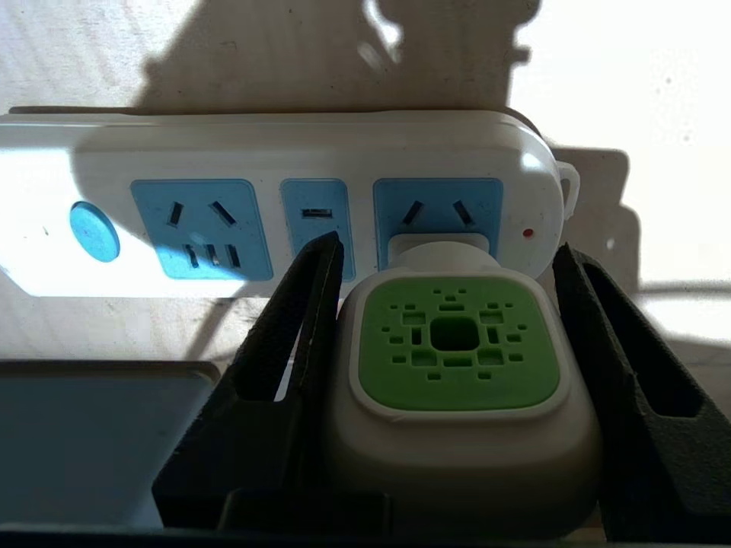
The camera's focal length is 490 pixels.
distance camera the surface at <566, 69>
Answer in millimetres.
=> about 153 millimetres
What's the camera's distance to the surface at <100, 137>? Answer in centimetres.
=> about 15.6 centimetres
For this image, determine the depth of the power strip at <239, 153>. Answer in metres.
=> about 0.147 metres
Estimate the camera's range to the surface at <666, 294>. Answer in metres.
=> about 0.198 metres
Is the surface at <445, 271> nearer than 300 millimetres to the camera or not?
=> yes
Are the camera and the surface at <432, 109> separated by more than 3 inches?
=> yes
